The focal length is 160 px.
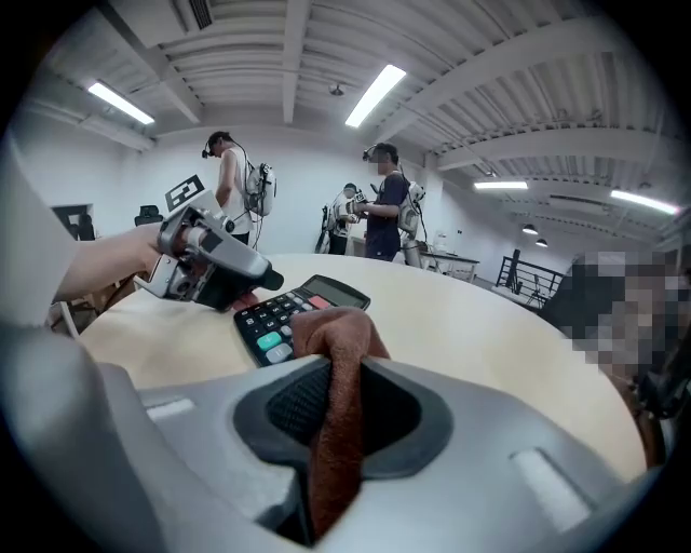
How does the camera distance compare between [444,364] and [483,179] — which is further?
[483,179]

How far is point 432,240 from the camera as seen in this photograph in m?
3.727

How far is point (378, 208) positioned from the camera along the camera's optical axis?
3.583 feet

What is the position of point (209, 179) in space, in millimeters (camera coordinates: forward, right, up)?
(2198, -2512, 1780)

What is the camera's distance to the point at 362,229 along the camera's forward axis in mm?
3306

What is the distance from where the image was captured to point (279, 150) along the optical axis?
238.3 cm

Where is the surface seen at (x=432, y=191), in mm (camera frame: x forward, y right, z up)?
(3288, 1986, 1979)

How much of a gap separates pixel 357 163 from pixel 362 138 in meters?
0.538

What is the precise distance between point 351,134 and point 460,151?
2.273 meters

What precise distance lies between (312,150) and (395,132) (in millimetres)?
1538

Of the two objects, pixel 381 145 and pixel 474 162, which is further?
pixel 474 162

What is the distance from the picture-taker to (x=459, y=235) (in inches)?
163.52

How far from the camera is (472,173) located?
320.9 centimetres

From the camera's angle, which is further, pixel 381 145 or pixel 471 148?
pixel 471 148

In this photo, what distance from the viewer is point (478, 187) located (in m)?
2.779

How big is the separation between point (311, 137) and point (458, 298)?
346.6 centimetres

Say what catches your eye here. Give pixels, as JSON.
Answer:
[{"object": "brown cloth", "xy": [335, 358]}]

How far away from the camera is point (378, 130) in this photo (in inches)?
99.01
